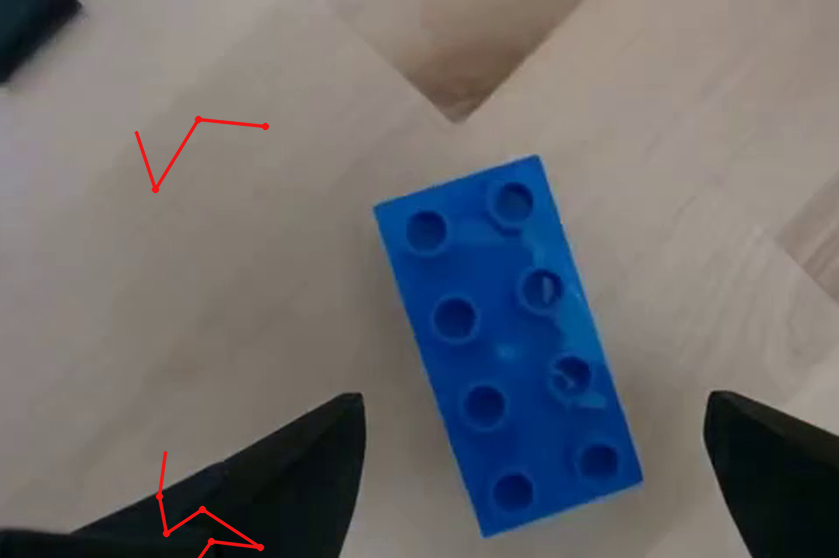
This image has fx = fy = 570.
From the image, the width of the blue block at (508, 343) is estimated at 1.3 inches.
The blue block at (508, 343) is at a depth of 4.0 inches.
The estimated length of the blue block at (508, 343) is 2.5 inches.
